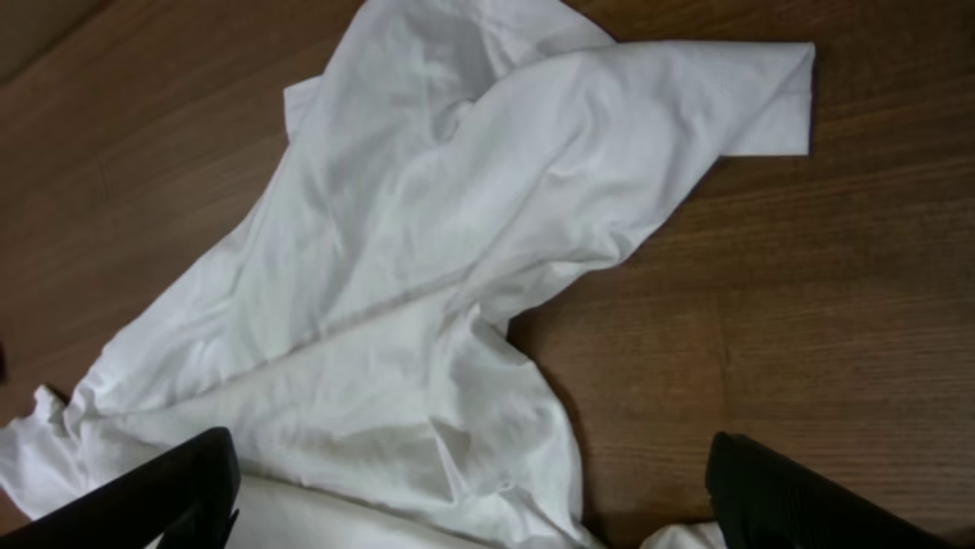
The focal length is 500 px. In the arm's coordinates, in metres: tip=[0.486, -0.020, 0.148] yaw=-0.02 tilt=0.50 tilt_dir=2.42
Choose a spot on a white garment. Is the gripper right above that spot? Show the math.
White garment: at (506, 142)
Going straight down, the gripper lands at: (609, 310)
Gap right in the image ≈ -0.055 m
Gap up in the image ≈ 0.082 m
Image right, in the arm's axes = (cos(yaw), sin(yaw)) = (cos(-0.02), sin(-0.02)) = (1.000, -0.020)
Image up, in the arm's axes = (-sin(yaw), cos(yaw)) = (0.020, 1.000)
Move = gap right × image right + gap up × image up = -0.055 × (1.000, -0.020) + 0.082 × (0.020, 1.000) = (-0.053, 0.083) m
Goal = tip + move = (0.486, -0.020) + (-0.053, 0.083) = (0.433, 0.063) m
Length of the move = √((-0.053)² + 0.083²) = 0.098 m
Lined up (within 0.02 m)? 0.098 ≥ 0.02, so no
